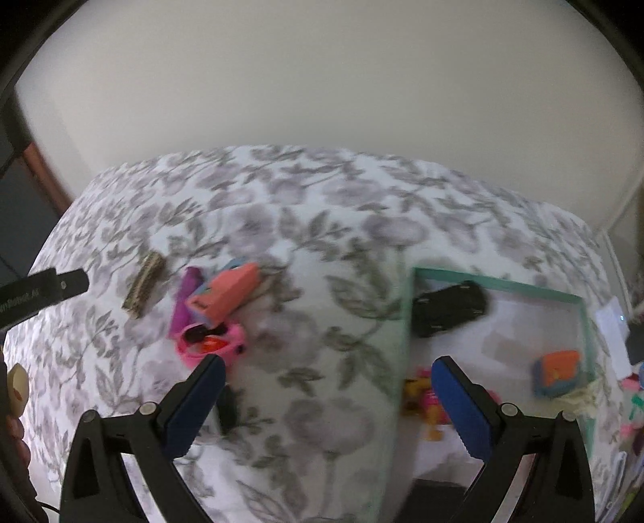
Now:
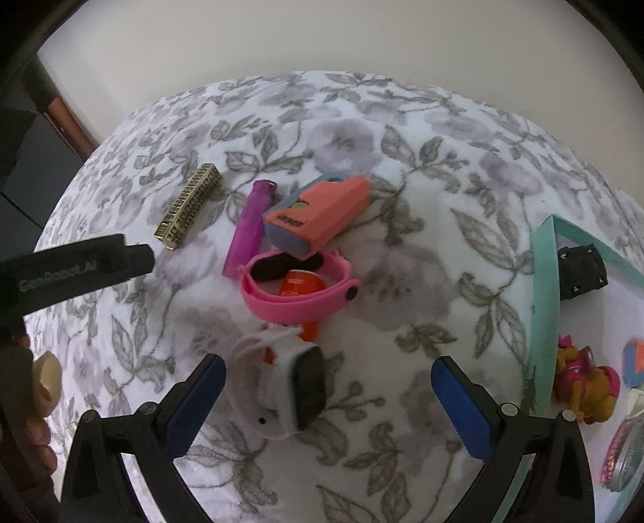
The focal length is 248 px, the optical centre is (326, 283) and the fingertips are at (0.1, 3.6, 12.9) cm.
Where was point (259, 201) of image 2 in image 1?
[189, 283]
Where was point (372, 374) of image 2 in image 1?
[263, 402]
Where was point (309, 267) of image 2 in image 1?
[217, 333]
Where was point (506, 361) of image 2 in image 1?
[369, 391]
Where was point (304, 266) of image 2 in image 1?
[214, 332]
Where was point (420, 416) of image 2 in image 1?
[300, 431]
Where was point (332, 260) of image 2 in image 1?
[231, 327]
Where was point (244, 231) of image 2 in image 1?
[180, 306]
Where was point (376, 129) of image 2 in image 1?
[276, 212]
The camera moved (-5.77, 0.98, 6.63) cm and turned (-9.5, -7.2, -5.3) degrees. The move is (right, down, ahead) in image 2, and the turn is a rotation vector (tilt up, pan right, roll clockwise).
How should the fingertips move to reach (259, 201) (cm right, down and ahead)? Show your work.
Match in image 1: (189, 283)
Lens distortion: too large to triangulate
Depth ~ 16.4 cm
Right of the camera ~ -4.7 cm
Down from the camera ~ -5.8 cm
Offset = (right, down, depth) - fingertips = (-4.7, -5.8, 16.4) - (0.1, 3.6, 12.9) = (-4.8, -9.4, 3.5) cm
Would closing now pinch that exact spot? no
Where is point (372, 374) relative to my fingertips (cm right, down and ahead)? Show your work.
Match in image 1: (263, 402)
Lens distortion: too large to triangulate
Depth ~ 12.4 cm
Right of the camera ~ 2.4 cm
Down from the camera ~ 4.8 cm
Offset = (right, down, depth) - fingertips = (2.4, 4.8, 12.4) - (0.1, 3.6, 12.9) = (2.3, 1.2, -0.5) cm
Would closing now pinch that exact spot? maybe
